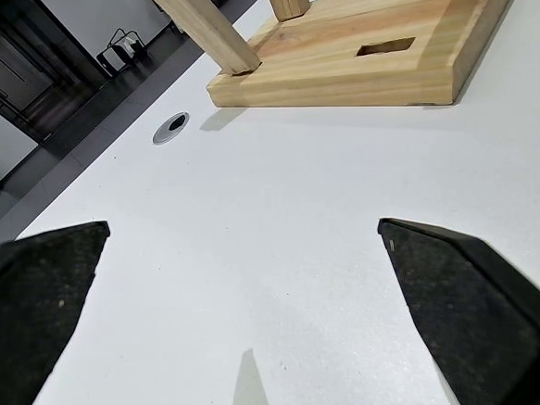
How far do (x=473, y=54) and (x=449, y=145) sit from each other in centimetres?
7.2

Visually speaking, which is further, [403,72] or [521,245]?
[403,72]

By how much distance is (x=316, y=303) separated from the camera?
138 millimetres

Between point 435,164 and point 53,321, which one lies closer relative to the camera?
point 53,321

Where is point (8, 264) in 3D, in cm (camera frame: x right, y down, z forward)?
(-5.5, 1.3, 5.7)

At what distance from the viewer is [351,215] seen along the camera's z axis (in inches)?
6.44

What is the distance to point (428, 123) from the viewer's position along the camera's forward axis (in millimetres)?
182

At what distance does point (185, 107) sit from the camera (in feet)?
1.369

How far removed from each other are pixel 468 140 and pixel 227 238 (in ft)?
0.515

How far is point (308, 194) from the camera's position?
0.626ft

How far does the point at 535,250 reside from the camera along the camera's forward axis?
0.112 meters

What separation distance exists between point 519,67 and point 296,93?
14.8 cm

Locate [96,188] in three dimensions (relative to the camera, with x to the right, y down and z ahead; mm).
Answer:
(-241, -19, 388)

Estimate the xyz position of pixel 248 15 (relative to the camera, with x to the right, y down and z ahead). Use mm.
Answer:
(-37, -324, 514)

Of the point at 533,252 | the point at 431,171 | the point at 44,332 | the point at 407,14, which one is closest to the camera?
the point at 44,332

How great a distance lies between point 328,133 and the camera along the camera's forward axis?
22.6 cm

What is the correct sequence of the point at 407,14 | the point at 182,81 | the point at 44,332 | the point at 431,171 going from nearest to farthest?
the point at 44,332, the point at 431,171, the point at 407,14, the point at 182,81

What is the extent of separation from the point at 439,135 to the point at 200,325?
0.180 m

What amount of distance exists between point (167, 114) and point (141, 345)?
0.349 metres

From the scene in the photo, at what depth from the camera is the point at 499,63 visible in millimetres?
186

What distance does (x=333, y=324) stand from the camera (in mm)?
127

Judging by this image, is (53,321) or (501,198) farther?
(501,198)
